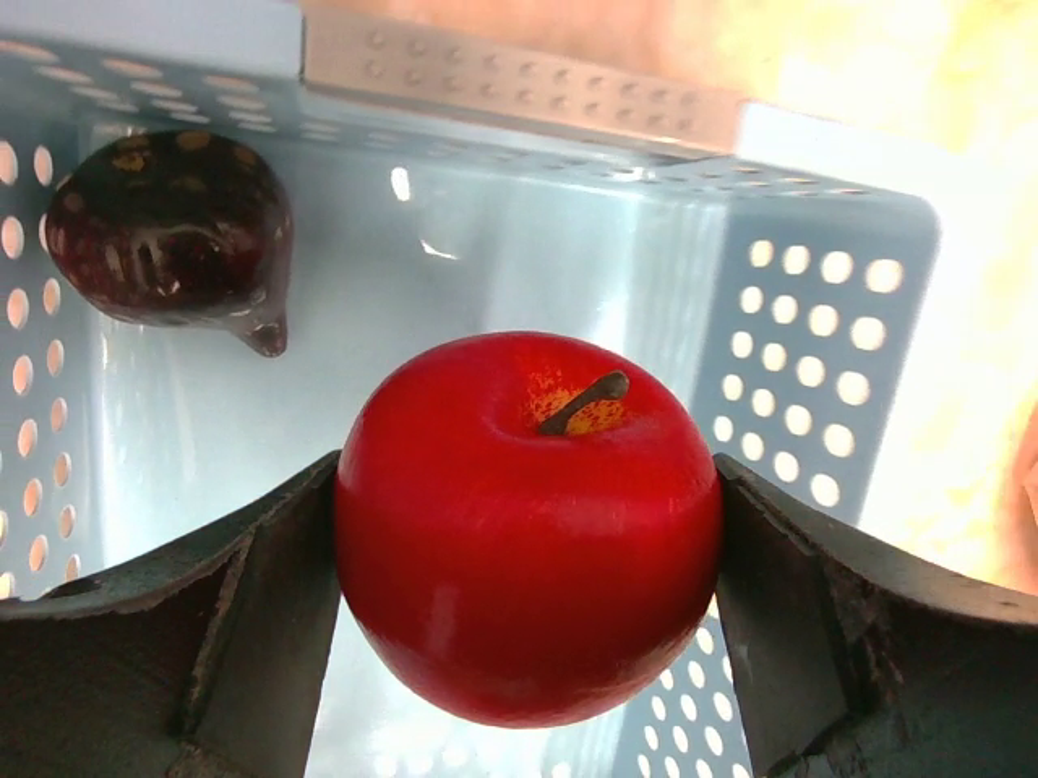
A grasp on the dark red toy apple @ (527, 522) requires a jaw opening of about 3 inches.
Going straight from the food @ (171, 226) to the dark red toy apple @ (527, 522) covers 4 inches.
